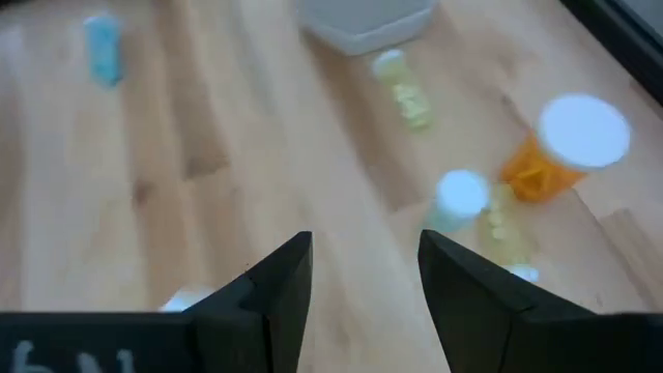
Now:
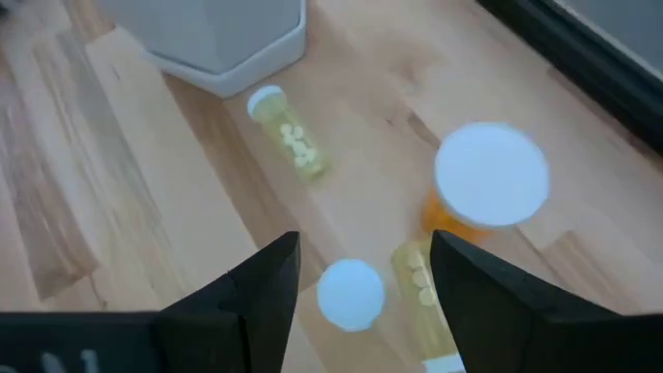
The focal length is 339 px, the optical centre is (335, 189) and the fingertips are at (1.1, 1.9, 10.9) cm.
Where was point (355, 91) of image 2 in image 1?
[460, 70]
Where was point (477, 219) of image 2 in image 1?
[569, 159]
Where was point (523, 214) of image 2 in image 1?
[607, 160]
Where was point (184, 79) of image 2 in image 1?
[319, 36]
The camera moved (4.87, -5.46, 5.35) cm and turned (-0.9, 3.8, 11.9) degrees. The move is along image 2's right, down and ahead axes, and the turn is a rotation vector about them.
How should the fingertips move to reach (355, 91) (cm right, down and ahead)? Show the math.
In image 1: (460, 70)
Lens distortion: small
With the camera's turn undone = (460, 70) rotated by (0.9, -3.8, -11.9) degrees = (409, 46)
Shift in x = 409 - 355 = 54 px
Pixels from centre = 409 - 335 = 74 px
Depth = (focal length · move right - pixels from centre · move ahead) / shift = (339 · 4.87 - 74 · 5.35) / 54 = (1650.93 - 395.9) / 54 = 1255.03 / 54 = 23.2 cm
Right of the camera = (x - centre x) · depth / focal length = (355 - 335) · 23.2 / 339 = 1.4 cm
Down from the camera = (y - centre y) · depth / focal length = (91 - 189) · 23.2 / 339 = -6.7 cm
Offset = (right, down, depth) - fingertips = (1.4, -6.7, 23.2) - (1.1, 1.9, 10.9) = (0.3, -8.6, 12.3) cm
Would closing now pinch that exact spot? no
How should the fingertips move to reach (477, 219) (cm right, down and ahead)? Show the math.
In image 1: (569, 159)
Lens distortion: small
With the camera's turn undone = (569, 159) rotated by (0.9, -3.8, -11.9) degrees = (527, 111)
Shift in y = 111 - 219 = -108 px
Pixels from centre = 111 - 189 = -78 px
Depth = (focal length · move down - pixels from centre · move ahead) / shift = (339 · (-5.46) - (-78) · 5.35) / (-108) = (-1850.94 - (-417.3)) / (-108) = -1433.64 / (-108) = 13.3 cm
Right of the camera = (x - centre x) · depth / focal length = (477 - 335) · 13.3 / 339 = 5.6 cm
Down from the camera = (y - centre y) · depth / focal length = (219 - 189) · 13.3 / 339 = 1.2 cm
Offset = (right, down, depth) - fingertips = (5.6, 1.2, 13.3) - (1.1, 1.9, 10.9) = (4.5, -0.7, 2.4) cm
Would closing now pinch that exact spot? no
